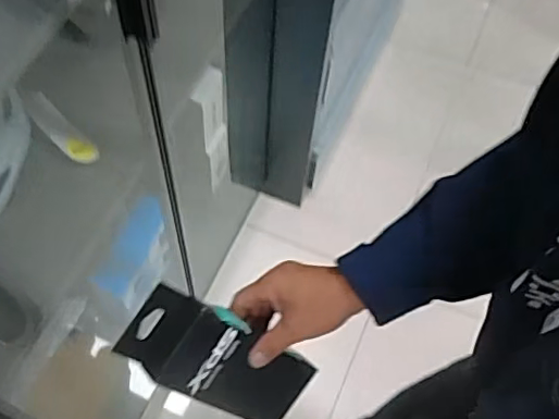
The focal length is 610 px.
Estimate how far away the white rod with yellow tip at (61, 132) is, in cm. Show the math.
Opposite edges: (22, 92), (93, 162)
Actual size ≈ 13.7 cm
Size in pixels = √((93 - 22)² + (162 - 92)²) = 100 px
Distance = focal length · actual size / size in pixels = 610 · 13.7 / 100 = 83.6 cm
